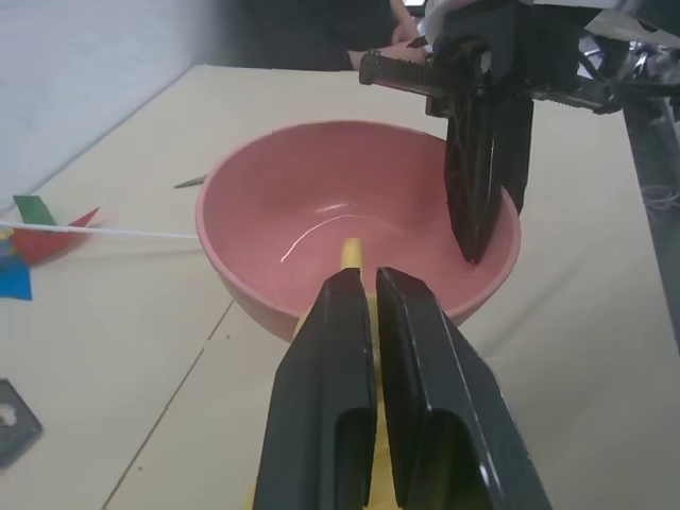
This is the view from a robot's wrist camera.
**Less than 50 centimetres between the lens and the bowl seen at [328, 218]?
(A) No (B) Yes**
(B)

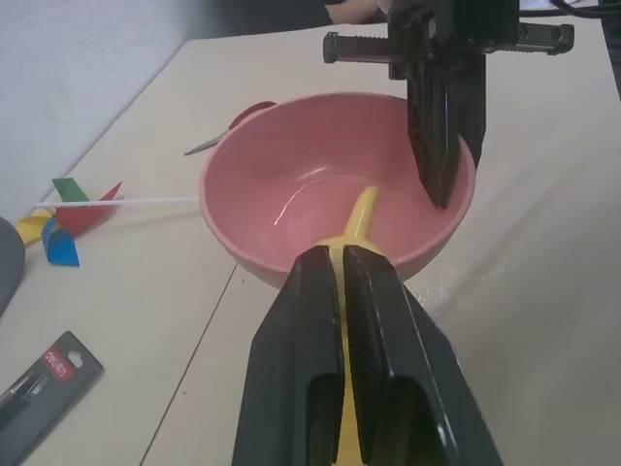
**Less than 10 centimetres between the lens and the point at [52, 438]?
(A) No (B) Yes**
(A)

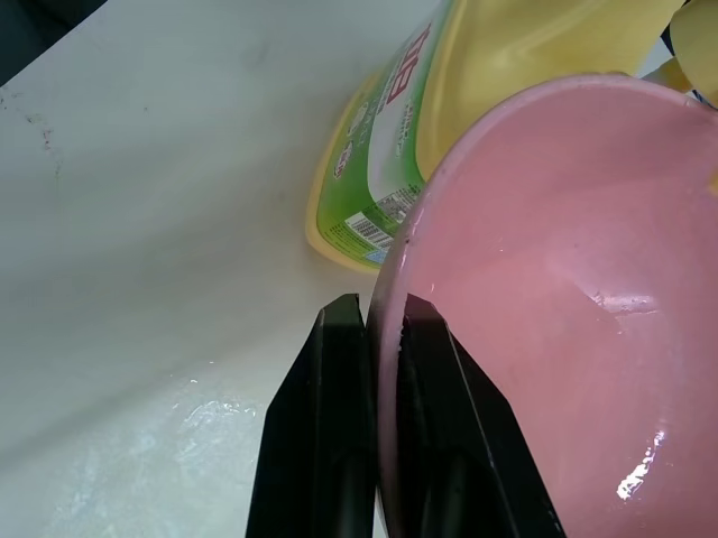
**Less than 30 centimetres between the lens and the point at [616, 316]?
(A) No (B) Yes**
(B)

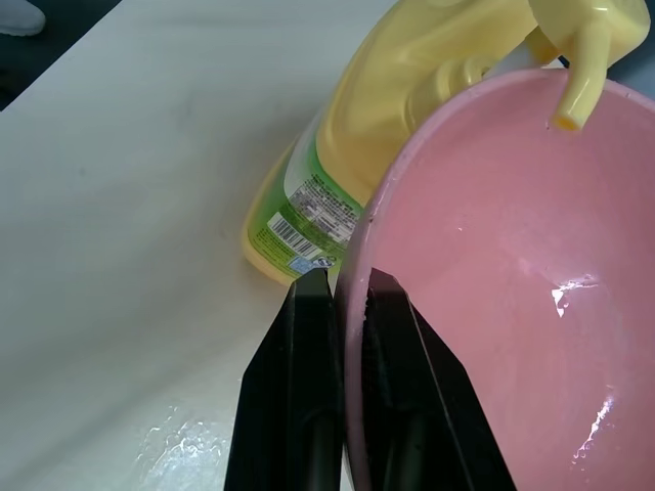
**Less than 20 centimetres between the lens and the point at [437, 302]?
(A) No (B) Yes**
(B)

